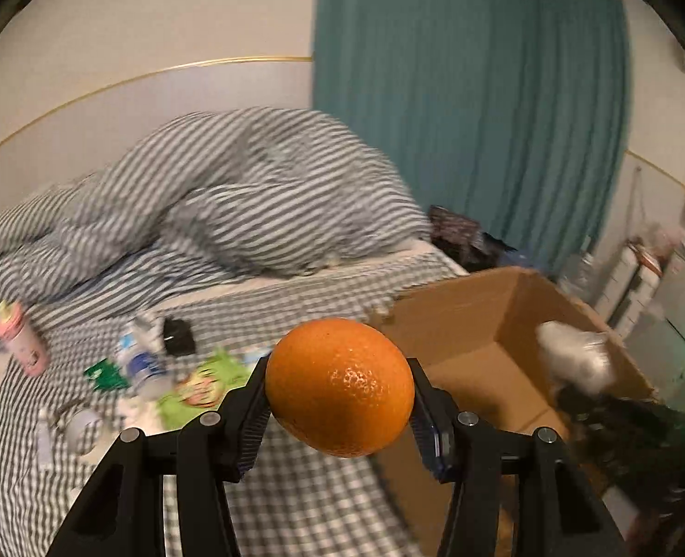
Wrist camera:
Which is farther from the spot the photo was taken from, pixel (x=238, y=150) or pixel (x=477, y=258)?
pixel (x=477, y=258)
Depth ordering question: pixel (x=334, y=473) in front of pixel (x=177, y=388) relative to the camera? True or false?
true
From where this photo was taken, how far away is pixel (x=194, y=117)? Answer in centimeters. A rough figure will do.
approx. 42cm
How long would a straight line from pixel (x=477, y=258) to pixel (x=332, y=131) be? Answer in centimeters. A rough figure will do.
approx. 163cm
